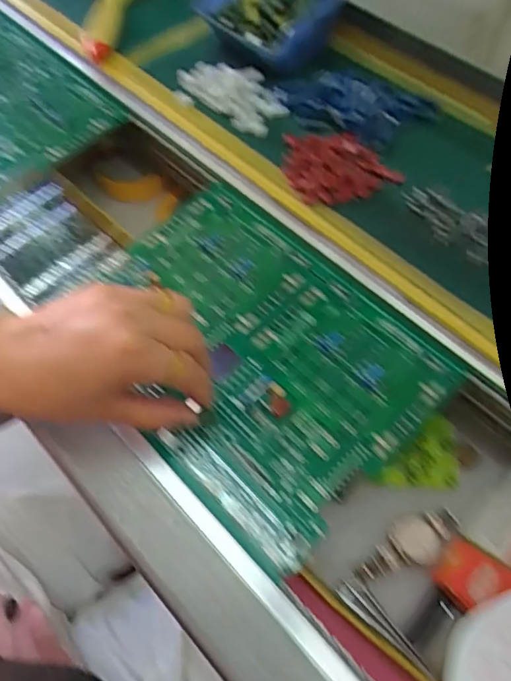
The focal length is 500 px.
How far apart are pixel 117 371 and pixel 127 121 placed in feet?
0.980

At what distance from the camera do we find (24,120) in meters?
0.452

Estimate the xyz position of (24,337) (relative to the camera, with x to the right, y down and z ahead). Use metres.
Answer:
(-0.116, -0.001, 0.250)

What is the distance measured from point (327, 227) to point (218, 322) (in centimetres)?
10.7

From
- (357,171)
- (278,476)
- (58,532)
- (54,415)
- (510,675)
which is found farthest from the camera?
(58,532)

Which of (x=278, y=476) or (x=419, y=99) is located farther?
(x=419, y=99)

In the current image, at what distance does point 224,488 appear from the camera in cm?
29.5

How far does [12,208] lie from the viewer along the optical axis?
1.729ft

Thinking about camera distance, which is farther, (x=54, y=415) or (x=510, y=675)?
(x=54, y=415)

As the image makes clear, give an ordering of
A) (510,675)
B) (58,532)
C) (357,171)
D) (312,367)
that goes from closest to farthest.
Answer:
1. (510,675)
2. (312,367)
3. (357,171)
4. (58,532)

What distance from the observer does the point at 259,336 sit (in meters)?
0.339

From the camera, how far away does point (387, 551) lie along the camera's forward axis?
13.30 inches

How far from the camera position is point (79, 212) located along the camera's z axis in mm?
530

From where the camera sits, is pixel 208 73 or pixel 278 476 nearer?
pixel 278 476

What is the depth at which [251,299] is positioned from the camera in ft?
1.154

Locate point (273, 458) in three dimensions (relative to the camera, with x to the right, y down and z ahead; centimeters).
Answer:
(1.1, 7.2, 30.3)

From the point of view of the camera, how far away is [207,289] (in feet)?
1.180

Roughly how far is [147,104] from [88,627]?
1.485 feet

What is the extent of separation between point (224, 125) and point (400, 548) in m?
0.353

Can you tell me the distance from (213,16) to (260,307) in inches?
11.33

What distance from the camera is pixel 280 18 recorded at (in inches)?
17.08

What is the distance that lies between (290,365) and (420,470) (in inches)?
5.08

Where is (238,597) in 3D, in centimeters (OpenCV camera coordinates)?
(-0.9, 13.3, 25.9)
